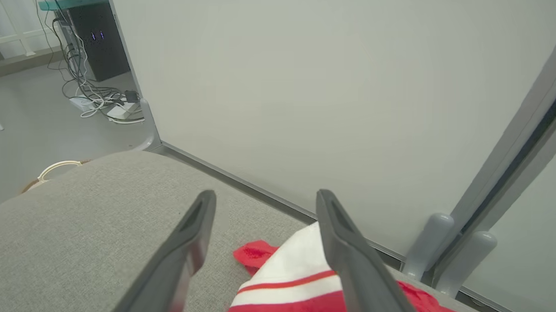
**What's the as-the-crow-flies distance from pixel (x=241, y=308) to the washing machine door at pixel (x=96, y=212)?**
not visible

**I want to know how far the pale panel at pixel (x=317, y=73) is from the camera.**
~19.1 inches

